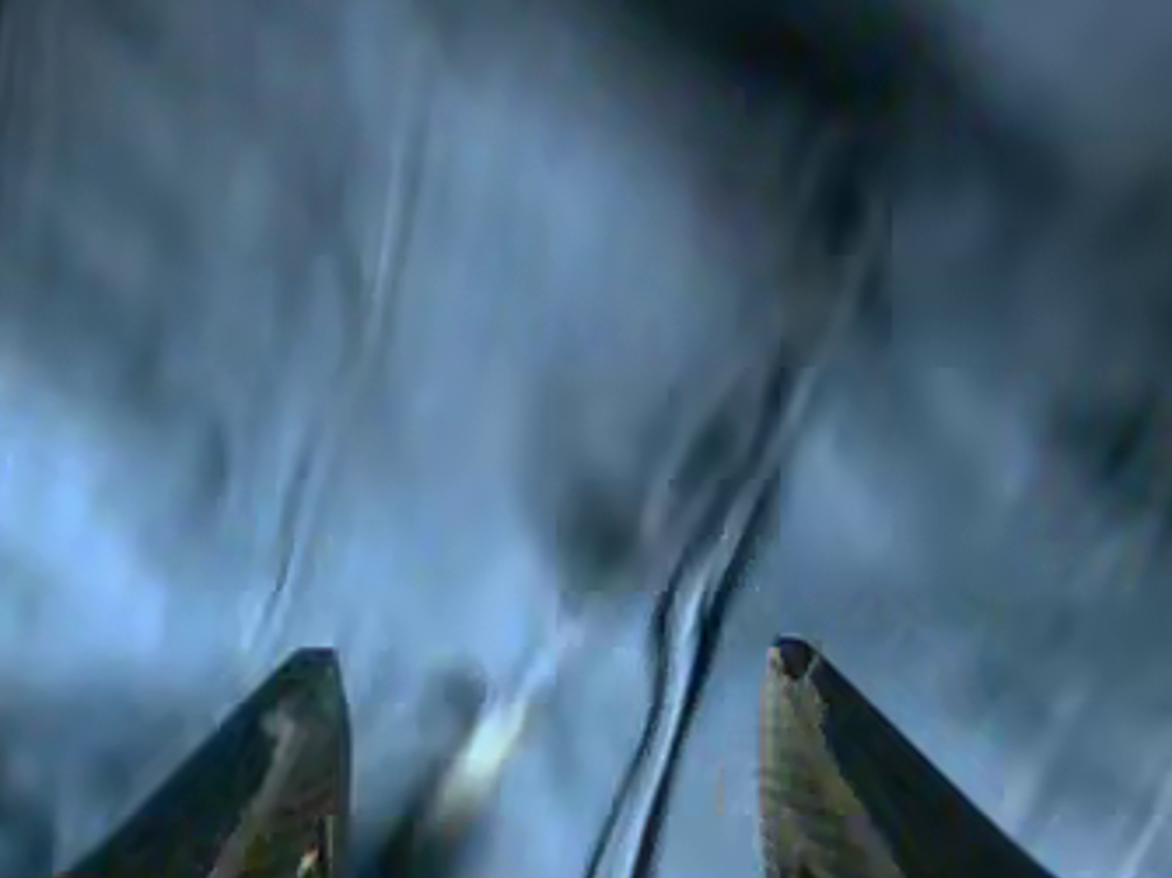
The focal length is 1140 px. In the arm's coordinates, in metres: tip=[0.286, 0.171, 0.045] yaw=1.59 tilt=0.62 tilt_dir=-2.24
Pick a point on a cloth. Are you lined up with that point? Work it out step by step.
Cloth: pixel (530, 197)
Going straight down, the gripper lands at: (763, 575)
Error right in the image ~ -0.033 m
Error up in the image ~ 0.049 m
Image right, in the arm's axes = (cos(yaw), sin(yaw)) = (cos(1.59), sin(1.59)) = (-0.019, 1.000)
Image up, in the arm's axes = (-sin(yaw), cos(yaw)) = (-1.000, -0.019)
Move = error right * image right + error up * image up = -0.033 * (-0.019, 1.000) + 0.049 * (-1.000, -0.019) = (-0.048, -0.034) m
Goal = tip + move = (0.286, 0.171) + (-0.048, -0.034) = (0.238, 0.137) m
Distance to move = sqrt((-0.048)**2 + (-0.034)**2) = 0.059 m
Lined up (within 0.02 m)? 0.059 >= 0.02, so no
